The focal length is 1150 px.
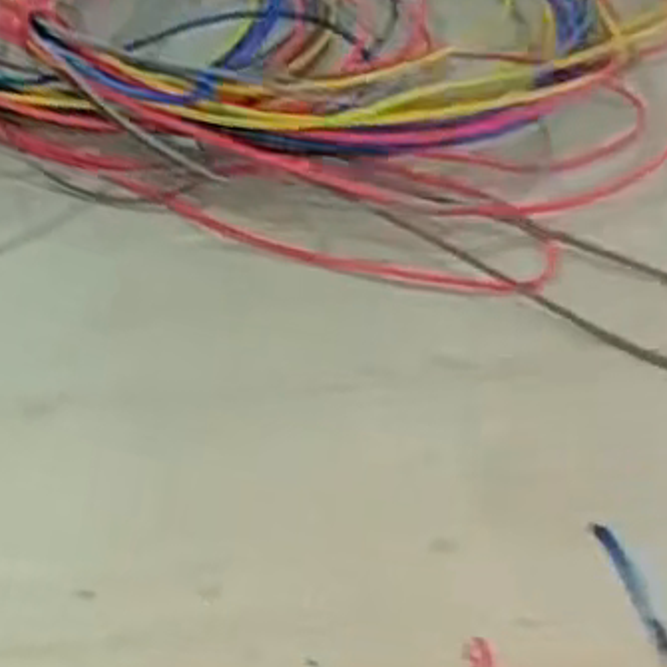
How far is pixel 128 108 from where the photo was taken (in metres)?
0.368

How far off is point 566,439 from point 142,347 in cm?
12.0

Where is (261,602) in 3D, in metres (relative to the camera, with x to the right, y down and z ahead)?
(-0.017, 0.063, 0.265)

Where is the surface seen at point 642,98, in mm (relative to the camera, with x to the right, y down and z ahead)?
(108, -82, 423)

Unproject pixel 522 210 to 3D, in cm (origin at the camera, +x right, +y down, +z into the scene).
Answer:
(6.0, -3.9, 37.6)

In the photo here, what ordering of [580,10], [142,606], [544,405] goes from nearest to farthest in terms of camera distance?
[142,606] < [544,405] < [580,10]

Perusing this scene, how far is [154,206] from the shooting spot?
0.362 metres

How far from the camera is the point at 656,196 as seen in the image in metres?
0.392

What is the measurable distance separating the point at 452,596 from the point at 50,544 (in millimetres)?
98

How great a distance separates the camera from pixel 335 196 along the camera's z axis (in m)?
0.360

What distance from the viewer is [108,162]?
1.209 feet

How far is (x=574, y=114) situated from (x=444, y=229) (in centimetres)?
7.7

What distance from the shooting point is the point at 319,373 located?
0.322m

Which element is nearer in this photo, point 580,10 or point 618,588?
point 618,588

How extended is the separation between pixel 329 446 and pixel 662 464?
87 millimetres

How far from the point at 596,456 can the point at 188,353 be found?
4.50 inches

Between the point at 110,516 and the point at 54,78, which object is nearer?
the point at 110,516

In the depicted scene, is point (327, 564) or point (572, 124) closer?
point (327, 564)

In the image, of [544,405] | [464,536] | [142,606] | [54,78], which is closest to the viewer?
[142,606]

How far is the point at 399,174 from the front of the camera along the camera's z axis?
0.371 m

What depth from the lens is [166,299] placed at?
0.336 metres

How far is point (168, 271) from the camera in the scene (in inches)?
13.58

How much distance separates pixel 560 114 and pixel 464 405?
0.439ft
